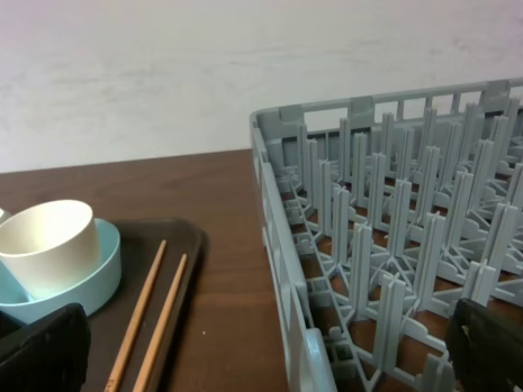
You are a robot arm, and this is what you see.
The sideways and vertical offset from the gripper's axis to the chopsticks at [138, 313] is 110 millimetres left and 153 millimetres down.
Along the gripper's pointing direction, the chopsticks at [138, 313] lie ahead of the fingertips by 178 millimetres.
